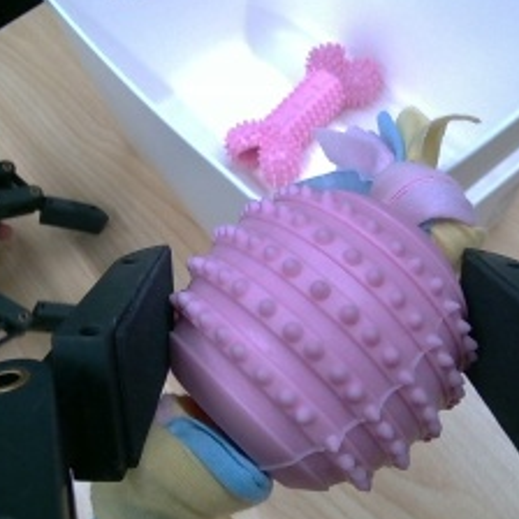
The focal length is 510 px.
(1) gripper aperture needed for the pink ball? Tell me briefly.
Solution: Somewhere near 5.0 centimetres.
